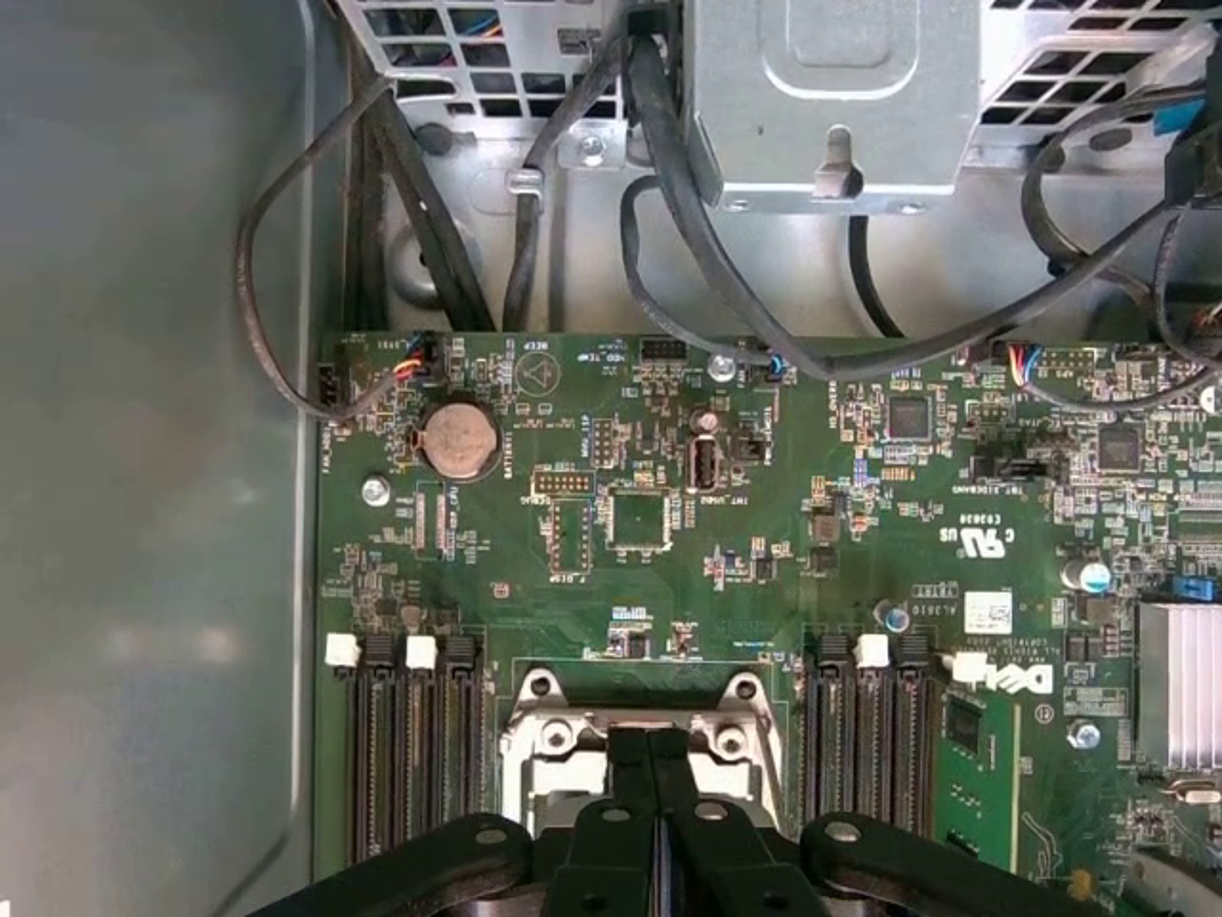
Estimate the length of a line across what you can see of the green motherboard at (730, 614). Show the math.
True size: about 22.7 cm
Opposite edges: (317, 602), (1158, 628)
Apparent size = sqrt((1158 - 317)^2 + (628 - 602)^2) = 841 px
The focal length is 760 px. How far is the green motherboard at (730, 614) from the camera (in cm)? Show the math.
Distance = focal length * true size / apparent size = 760 * 22.7 / 841 = 20.5 cm
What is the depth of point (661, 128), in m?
0.139
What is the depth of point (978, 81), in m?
0.126
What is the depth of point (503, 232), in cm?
22.7
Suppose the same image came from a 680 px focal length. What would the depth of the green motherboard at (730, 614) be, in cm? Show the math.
Distance = focal length * true size / apparent size = 680 * 22.7 / 841 = 18.4 cm
